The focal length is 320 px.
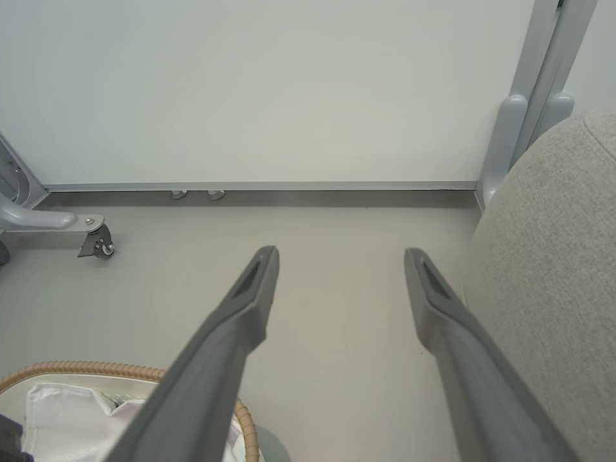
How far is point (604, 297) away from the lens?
6.04 inches

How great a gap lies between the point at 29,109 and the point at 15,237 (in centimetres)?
31.7

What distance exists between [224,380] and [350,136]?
1.689 ft

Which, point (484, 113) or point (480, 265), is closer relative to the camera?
point (480, 265)

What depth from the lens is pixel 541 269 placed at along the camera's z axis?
0.201 metres

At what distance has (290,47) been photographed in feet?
1.488

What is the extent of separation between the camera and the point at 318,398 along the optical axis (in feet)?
1.334

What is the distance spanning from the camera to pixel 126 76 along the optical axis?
52.1 centimetres

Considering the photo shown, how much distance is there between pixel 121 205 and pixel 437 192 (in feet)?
2.400

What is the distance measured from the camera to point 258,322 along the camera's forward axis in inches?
3.44

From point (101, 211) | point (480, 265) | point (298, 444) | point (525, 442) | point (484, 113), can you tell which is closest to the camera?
point (525, 442)

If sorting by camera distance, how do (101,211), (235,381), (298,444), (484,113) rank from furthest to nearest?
(101,211) > (484,113) > (298,444) > (235,381)

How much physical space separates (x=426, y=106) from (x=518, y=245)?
0.325 meters

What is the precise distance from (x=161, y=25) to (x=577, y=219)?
55.1 centimetres

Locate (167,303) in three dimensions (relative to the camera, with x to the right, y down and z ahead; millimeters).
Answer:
(-237, 123, 548)

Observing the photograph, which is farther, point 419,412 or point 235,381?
point 419,412

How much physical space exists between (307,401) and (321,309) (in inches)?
5.32

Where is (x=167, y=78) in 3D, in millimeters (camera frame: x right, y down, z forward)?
(-224, -244, 513)

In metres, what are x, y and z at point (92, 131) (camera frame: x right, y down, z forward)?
(-0.402, -0.187, 0.606)

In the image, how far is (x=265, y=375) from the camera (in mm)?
437

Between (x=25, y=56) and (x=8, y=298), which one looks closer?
(x=25, y=56)

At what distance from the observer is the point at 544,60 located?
1.371ft

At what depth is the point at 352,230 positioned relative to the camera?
2.020ft
